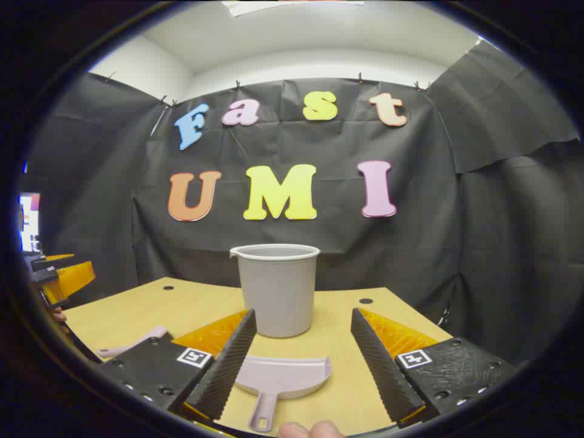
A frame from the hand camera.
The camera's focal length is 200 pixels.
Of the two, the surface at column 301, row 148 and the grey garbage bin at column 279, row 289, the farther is the surface at column 301, row 148.
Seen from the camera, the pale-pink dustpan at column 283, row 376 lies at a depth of 9 in.
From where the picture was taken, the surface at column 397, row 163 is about 27 in away.
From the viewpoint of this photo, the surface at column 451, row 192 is 25 in away.
